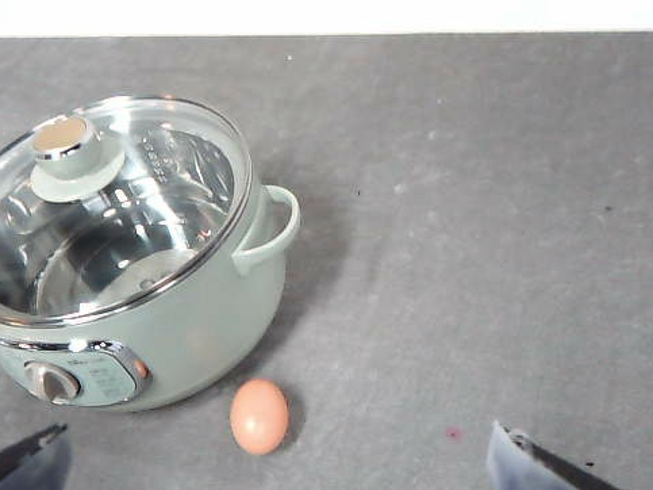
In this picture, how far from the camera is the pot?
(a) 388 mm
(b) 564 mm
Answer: b
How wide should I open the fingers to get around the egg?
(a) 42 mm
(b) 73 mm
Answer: a
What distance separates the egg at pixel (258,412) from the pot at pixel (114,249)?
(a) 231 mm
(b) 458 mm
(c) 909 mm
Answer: a
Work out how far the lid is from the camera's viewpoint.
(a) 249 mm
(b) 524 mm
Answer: b
